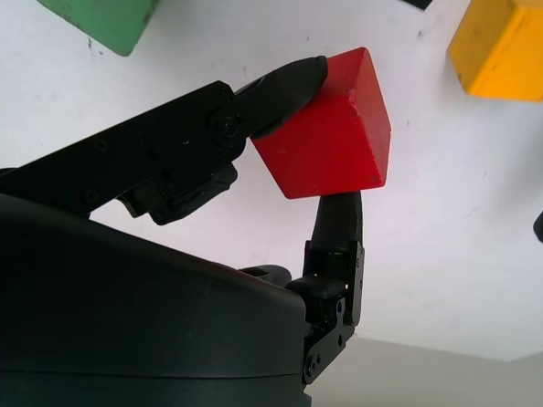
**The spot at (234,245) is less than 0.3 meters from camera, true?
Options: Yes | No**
No

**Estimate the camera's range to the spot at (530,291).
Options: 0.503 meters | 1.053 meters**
0.503 meters

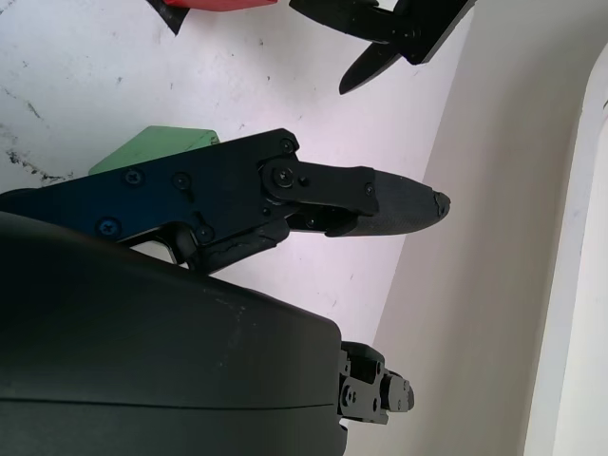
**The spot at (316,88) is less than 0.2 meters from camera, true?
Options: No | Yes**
No

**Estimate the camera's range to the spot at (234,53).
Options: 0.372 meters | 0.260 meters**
0.260 meters

